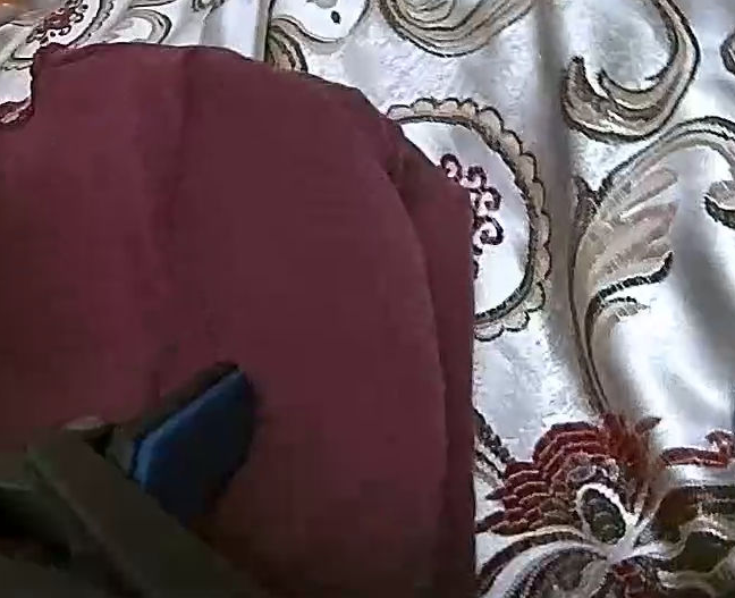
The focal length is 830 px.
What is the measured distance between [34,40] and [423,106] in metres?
0.252

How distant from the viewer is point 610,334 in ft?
0.572

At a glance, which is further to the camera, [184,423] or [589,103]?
[589,103]

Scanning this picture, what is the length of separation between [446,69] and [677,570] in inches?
6.75

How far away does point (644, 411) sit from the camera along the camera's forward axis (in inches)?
6.24

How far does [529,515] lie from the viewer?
0.161 metres

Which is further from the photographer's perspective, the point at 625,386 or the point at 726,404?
the point at 625,386

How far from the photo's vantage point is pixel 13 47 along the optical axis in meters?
0.420

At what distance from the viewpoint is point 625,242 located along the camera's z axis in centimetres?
17.9

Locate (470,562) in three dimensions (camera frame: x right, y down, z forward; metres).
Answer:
(0.018, 0.050, 0.154)

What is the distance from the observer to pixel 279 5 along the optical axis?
306 mm

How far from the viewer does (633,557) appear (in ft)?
0.473

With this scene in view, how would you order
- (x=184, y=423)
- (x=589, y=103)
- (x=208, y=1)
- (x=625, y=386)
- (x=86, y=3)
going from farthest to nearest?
(x=86, y=3), (x=208, y=1), (x=589, y=103), (x=625, y=386), (x=184, y=423)

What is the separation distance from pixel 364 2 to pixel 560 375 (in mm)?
166

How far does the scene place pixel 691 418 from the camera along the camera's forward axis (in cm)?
14.9

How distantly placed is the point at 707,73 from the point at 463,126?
0.250 ft

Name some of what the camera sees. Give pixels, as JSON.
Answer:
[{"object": "garment", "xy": [124, 254]}]

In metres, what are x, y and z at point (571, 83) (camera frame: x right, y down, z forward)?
(0.053, -0.056, 0.210)
